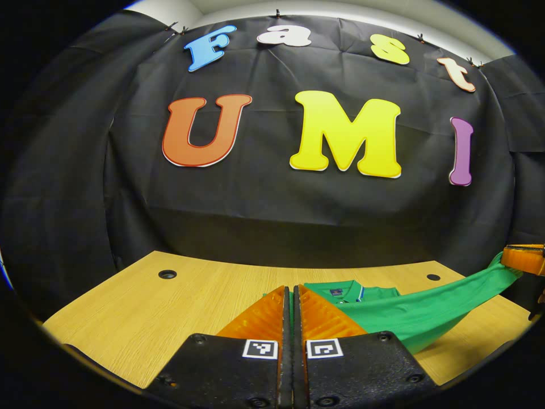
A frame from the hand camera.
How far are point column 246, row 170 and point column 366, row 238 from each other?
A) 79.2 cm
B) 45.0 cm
B
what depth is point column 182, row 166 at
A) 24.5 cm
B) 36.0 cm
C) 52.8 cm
C
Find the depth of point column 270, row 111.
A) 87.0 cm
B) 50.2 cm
B
